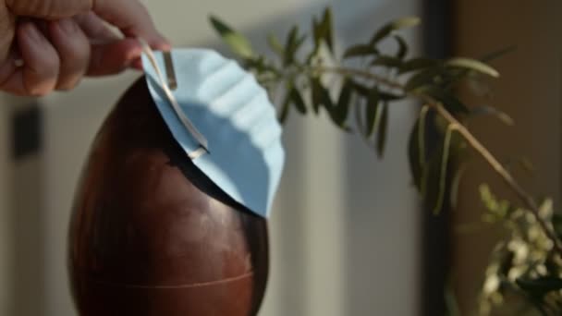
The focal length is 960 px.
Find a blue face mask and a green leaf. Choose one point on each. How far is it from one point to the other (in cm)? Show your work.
Blue face mask: at (220, 123), depth ≈ 60.0 cm
Green leaf: at (443, 173), depth ≈ 69.9 cm
Offset in the image plane ≈ 15.9 cm
Depth offset = 69.9 - 60.0 = 9.9 cm
Straight-line distance = sqrt(offset in the image plane^2 + depth offset^2) = sqrt(15.9^2 + 9.9^2) = 18.7 cm
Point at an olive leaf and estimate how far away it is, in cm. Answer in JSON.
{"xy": [382, 130], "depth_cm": 75.4}
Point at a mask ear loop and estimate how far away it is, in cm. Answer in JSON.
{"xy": [177, 105], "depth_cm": 58.7}
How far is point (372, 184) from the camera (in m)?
0.95
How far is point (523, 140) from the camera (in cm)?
92.7
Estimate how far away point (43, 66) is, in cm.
60.3
